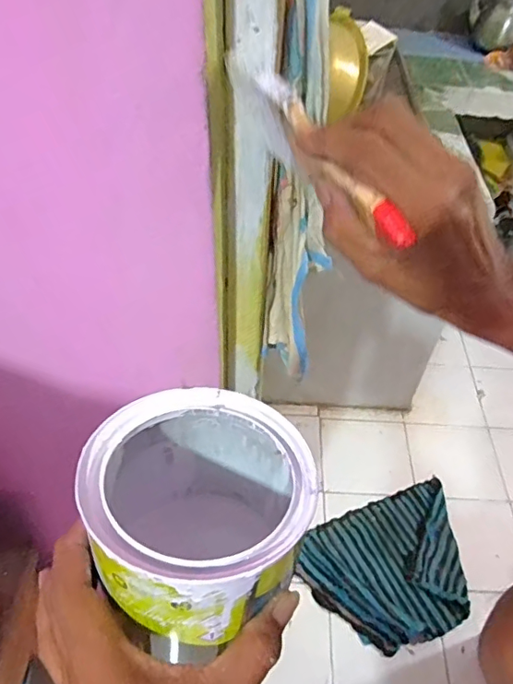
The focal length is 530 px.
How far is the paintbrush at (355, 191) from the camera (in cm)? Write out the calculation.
Edges: (251, 77), (402, 250)
Actual size across the view ≈ 12.6 cm
Size in pixels = √((402 − 251)² + (250 − 77)²) = 230 px
Depth = focal length × actual size ÷ size in pixels = 530 × 12.6 ÷ 230 = 29.0 cm
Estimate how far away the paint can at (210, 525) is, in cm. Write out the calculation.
Edges: (196, 388), (196, 665)
Actual size across the view ≈ 14.4 cm
Size in pixels = 665 − 388 = 277 px
Depth = focal length × actual size ÷ size in pixels = 530 × 14.4 ÷ 277 = 27.6 cm
